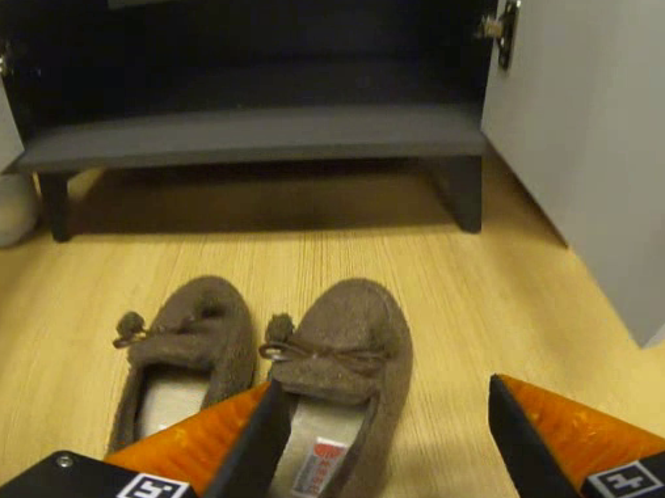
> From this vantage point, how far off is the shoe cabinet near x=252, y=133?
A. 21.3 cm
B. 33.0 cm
B.
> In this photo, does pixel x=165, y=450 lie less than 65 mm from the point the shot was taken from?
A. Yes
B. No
B.
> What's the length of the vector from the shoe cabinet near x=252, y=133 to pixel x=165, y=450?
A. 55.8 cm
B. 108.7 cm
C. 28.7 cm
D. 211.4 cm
C.
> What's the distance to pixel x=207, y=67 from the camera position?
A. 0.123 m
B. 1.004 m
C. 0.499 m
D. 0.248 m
C.
